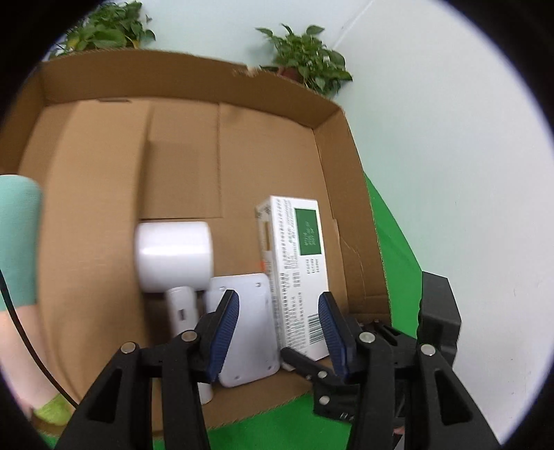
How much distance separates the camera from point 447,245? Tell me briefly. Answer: It's 46.3 cm away.
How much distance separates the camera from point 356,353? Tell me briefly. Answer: It's 7.5 cm away.
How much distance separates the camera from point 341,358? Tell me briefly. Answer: It's 7.5 cm away.
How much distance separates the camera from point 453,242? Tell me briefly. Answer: It's 44.7 cm away.
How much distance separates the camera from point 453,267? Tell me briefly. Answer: It's 44.7 cm away.
